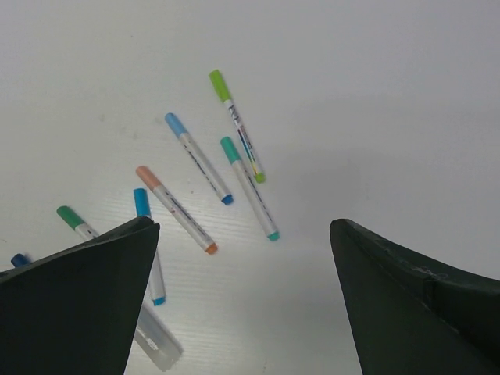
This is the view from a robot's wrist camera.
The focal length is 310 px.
Tell me which way, left or right, the TCP should go for the teal cap at (226, 142).
Answer: Left
Tell me which way, left or right, the TCP should go for the light blue cap at (174, 123).
Answer: Left
Tell me which way, left or right, the TCP should go for the pen at (221, 89).
Answer: Left
What's the depth of the pen at (221, 89) in this frame?
Answer: ~0.351 m
Going 0.4 m along the direction the fingers point: short of the teal cap at (226, 142) still? Reply YES or NO.
Answer: NO
Project the fingertip-to-light blue cap at (174, 123) vector onto the approach axis: how long is it?
Answer: ~0.192 m
